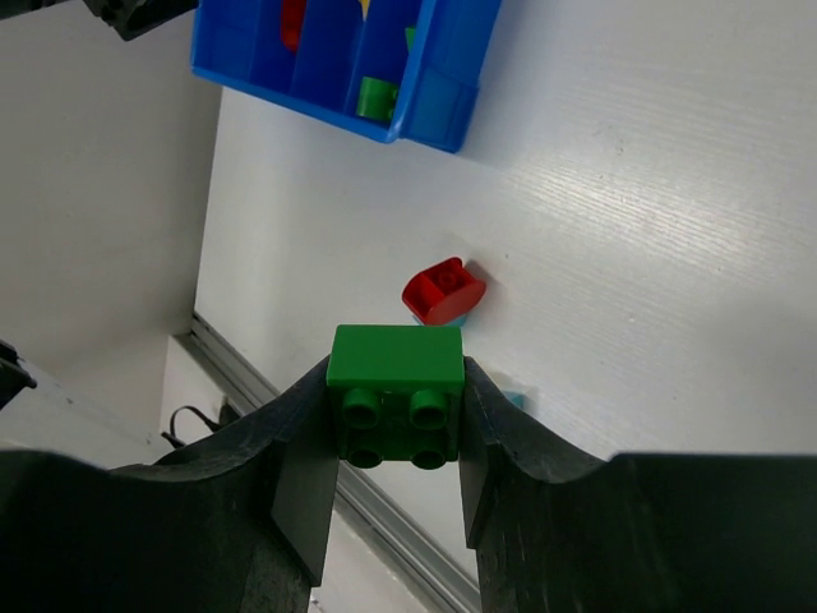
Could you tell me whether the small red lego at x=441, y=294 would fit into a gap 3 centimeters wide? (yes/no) No
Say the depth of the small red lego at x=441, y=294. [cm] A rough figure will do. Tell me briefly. The small red lego at x=441, y=294 lies at roughly 38 centimeters from the camera.
